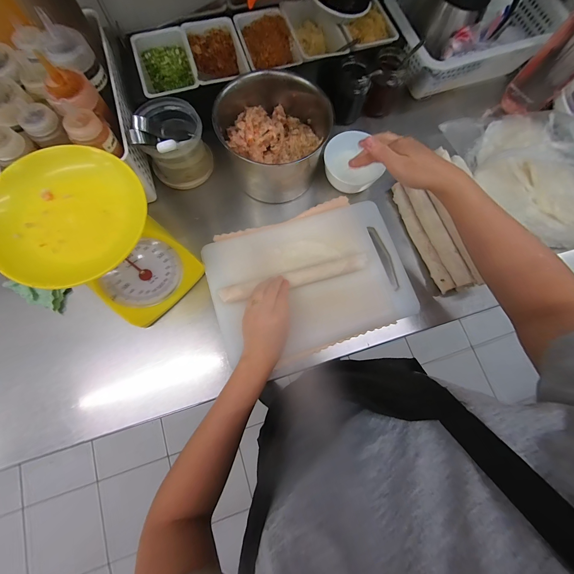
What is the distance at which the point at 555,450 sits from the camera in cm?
16.7

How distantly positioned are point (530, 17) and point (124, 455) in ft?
6.439

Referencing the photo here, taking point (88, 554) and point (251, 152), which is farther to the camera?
point (88, 554)

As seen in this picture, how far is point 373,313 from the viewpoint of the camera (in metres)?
0.420

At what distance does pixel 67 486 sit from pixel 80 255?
4.933 feet

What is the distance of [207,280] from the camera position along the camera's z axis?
0.412 metres

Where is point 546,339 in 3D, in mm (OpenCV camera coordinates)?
(291, 58, 288)

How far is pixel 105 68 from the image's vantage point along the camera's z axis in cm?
39.1

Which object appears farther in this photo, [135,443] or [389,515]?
[135,443]

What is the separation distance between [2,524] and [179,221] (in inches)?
62.09

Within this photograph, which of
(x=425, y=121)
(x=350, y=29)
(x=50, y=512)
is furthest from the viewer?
(x=50, y=512)

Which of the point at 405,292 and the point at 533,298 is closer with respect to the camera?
the point at 533,298

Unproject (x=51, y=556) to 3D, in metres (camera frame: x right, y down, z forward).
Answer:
(-1.020, 1.165, 1.112)

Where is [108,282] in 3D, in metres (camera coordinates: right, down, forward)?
(-0.248, -0.006, 0.355)

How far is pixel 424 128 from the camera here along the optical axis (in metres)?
0.525

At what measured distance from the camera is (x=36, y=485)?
43.45 inches

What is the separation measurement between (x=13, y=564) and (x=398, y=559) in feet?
5.818

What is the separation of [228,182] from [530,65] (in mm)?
622

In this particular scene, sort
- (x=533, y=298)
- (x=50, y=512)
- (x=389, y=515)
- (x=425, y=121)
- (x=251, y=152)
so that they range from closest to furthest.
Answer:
(x=389, y=515), (x=533, y=298), (x=251, y=152), (x=425, y=121), (x=50, y=512)

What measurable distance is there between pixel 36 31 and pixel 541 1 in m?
0.877

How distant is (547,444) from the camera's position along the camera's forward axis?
6.80 inches

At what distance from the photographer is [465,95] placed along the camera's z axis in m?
0.560

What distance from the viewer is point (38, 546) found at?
1089mm
